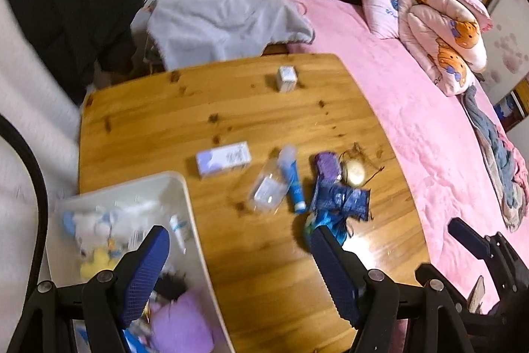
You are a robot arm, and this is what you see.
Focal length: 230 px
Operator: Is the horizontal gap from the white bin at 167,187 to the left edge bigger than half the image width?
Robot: no
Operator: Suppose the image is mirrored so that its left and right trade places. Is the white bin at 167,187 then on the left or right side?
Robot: right
